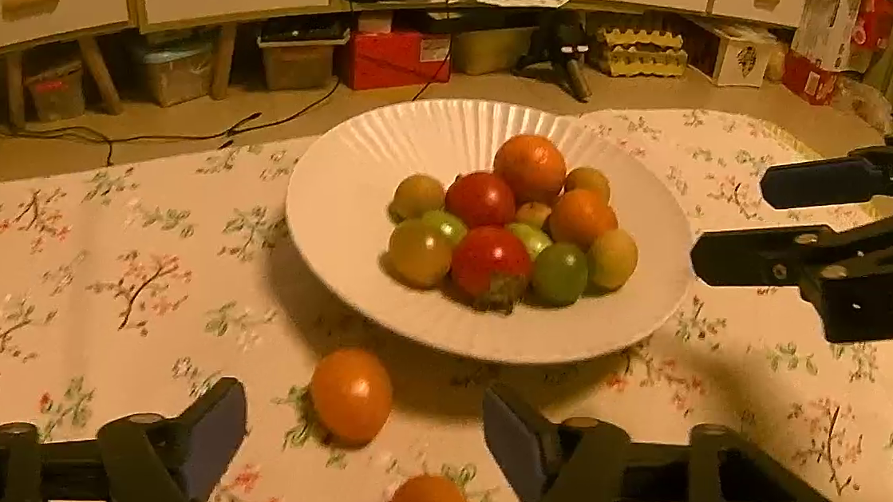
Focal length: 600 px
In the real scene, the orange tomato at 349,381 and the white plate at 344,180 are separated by 13 cm, point to point.
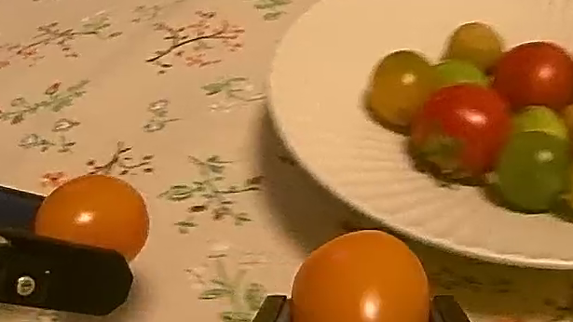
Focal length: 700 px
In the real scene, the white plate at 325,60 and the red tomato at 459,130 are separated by 8 cm, point to point.
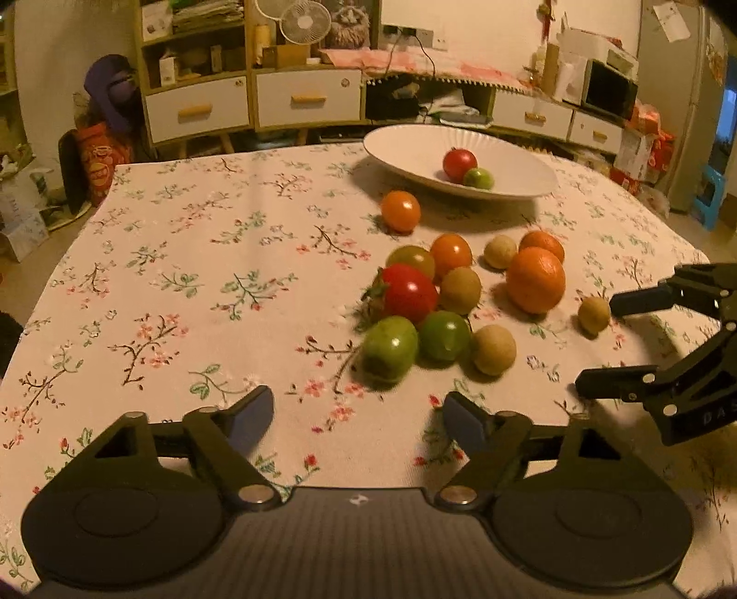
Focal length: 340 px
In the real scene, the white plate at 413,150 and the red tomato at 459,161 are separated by 7 cm, point to point.
